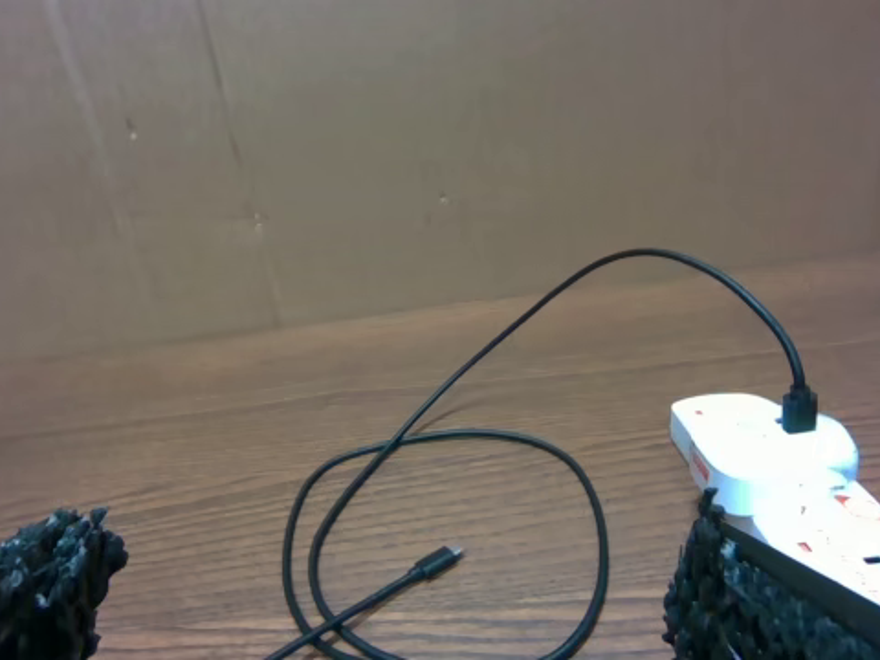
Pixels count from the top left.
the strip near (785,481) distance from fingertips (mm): 258
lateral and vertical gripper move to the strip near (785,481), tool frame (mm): 181 right, 108 down
